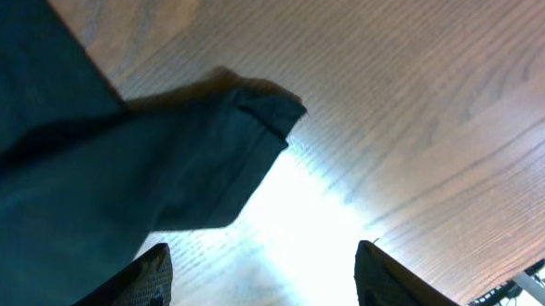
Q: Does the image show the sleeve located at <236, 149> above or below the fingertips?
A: above
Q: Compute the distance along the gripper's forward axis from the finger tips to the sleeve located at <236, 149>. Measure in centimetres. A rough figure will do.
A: 11 cm
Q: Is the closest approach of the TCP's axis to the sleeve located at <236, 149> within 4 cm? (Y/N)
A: Y
